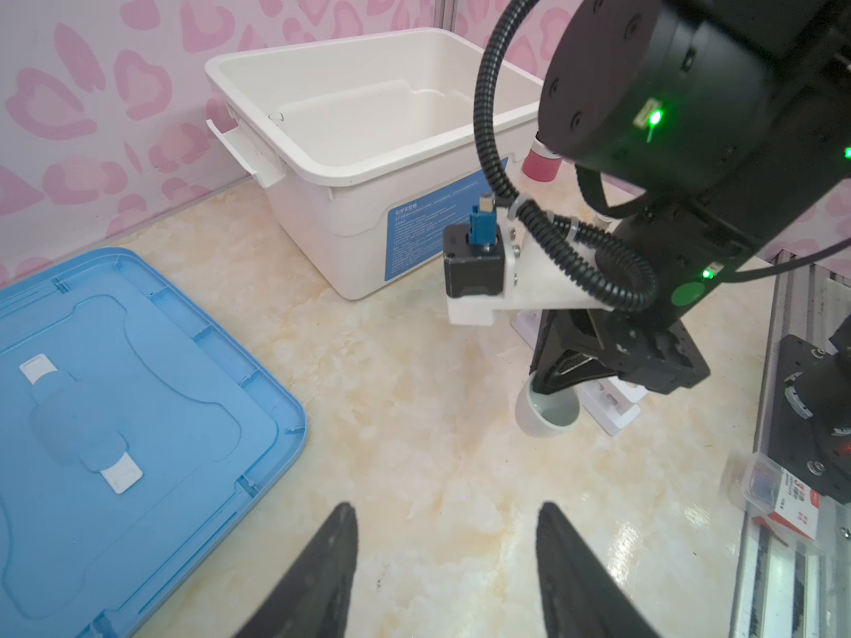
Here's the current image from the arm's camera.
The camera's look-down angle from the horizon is 52 degrees.
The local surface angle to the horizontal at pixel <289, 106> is 80 degrees.
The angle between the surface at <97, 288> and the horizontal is 0 degrees.
